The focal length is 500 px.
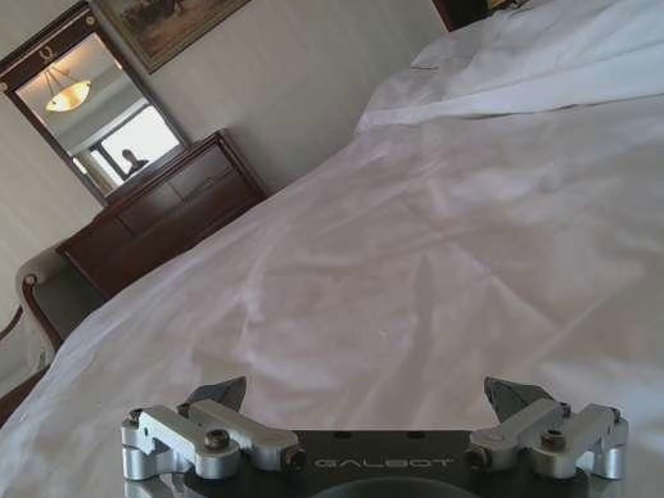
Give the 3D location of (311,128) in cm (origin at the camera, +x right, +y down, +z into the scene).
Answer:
(-13.5, -79.0, 337.4)

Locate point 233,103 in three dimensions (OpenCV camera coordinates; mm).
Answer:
(-631, -929, 3275)

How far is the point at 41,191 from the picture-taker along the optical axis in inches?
128.47

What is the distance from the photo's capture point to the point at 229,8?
3.126m

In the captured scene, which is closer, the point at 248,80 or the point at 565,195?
the point at 565,195

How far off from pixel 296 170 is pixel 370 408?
10.307 ft

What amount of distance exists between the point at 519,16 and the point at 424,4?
2733 millimetres

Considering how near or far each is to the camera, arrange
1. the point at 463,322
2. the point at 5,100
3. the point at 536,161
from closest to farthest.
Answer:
1. the point at 463,322
2. the point at 536,161
3. the point at 5,100

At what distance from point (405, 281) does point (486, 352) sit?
0.163 metres

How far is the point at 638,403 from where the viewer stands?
0.216 meters

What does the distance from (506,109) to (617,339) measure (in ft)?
1.767

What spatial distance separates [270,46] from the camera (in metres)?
3.217

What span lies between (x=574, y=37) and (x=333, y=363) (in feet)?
1.491

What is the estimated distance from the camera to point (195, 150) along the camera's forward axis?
2.854 m

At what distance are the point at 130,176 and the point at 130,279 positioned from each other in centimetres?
71.1

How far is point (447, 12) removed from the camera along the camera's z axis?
318.4 cm

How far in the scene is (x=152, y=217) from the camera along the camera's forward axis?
9.601 feet

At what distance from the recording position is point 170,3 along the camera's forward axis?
307.6 cm

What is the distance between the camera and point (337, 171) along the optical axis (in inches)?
44.29

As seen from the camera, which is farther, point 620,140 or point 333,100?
point 333,100

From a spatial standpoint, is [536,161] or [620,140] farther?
[536,161]

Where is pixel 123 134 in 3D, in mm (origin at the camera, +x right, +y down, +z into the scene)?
(-1306, -719, 3215)

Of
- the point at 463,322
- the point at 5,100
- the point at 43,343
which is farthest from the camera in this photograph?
the point at 5,100
